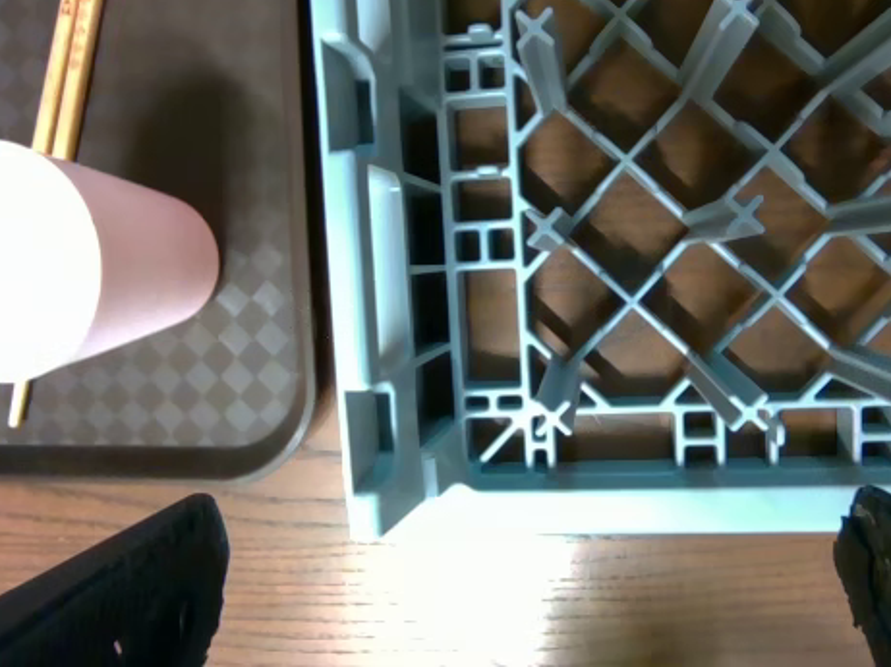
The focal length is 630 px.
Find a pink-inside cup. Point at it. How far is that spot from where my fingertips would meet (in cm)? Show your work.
Where the fingertips would meet: at (520, 546), depth ≈ 9.5 cm
Pink-inside cup: at (45, 261), depth ≈ 19.4 cm
Ahead = object depth - fingertip depth = 19.4 - 9.5 = 9.9 cm
Right of the fingertips ≈ -14.9 cm
Down from the fingertips ≈ -5.2 cm
Total distance = √(ahead² + right² + down²) = √(9.9² + (-14.9)² + (-5.2)²) = 18.6 cm
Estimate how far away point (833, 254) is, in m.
0.250
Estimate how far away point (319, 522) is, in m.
0.286
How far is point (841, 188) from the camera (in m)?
0.247
